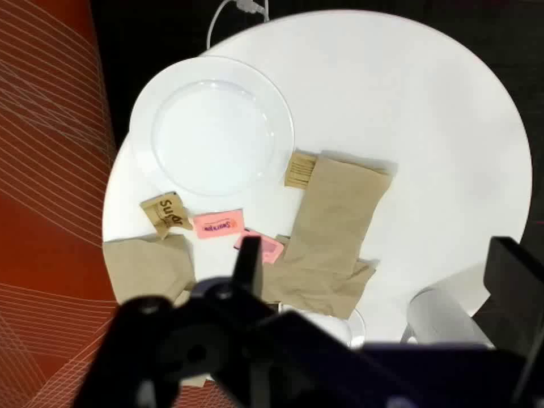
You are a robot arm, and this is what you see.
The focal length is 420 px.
From the viewpoint of this photo, the surface at (x=121, y=310) is 109 millimetres away.
From the viewpoint of this photo, the surface at (x=459, y=196) is 572 millimetres away.
From the viewpoint of this photo, the surface at (x=314, y=198) is 540 millimetres away.
